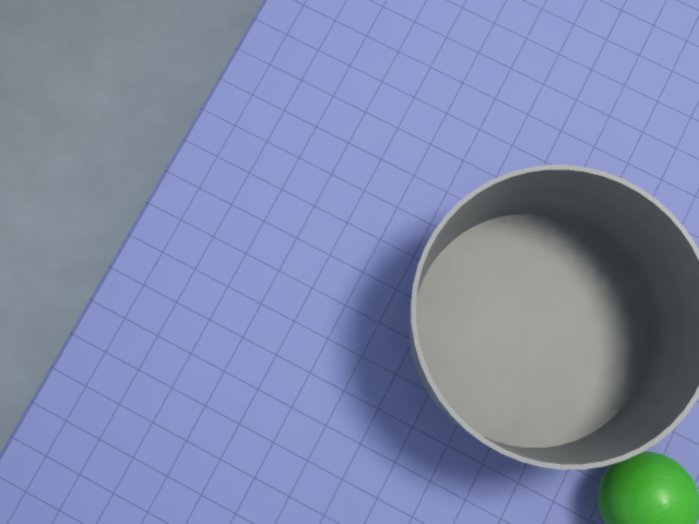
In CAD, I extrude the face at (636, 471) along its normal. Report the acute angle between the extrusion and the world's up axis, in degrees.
51°.
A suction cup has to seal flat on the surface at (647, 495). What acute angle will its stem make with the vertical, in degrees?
23°.
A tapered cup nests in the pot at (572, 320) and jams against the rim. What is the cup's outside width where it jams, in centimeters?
11.1 centimetres.
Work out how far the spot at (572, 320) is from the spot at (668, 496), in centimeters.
8.4 centimetres.
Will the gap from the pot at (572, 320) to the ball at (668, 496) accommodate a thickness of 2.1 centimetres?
No.
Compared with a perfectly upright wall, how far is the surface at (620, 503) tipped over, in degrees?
39°.
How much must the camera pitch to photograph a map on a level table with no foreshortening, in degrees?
10°.
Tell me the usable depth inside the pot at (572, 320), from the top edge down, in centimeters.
6.0 centimetres.
